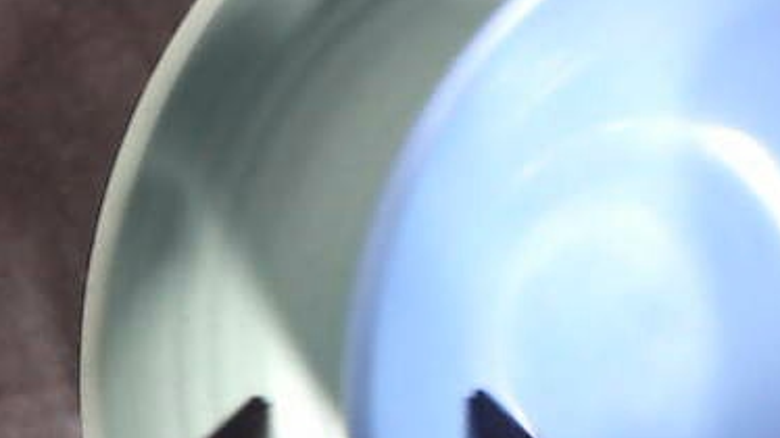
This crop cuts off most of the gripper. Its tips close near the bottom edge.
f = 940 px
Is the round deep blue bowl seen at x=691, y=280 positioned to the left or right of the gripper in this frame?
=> Looks like right.
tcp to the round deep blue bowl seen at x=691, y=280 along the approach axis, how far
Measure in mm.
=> About 62 mm.
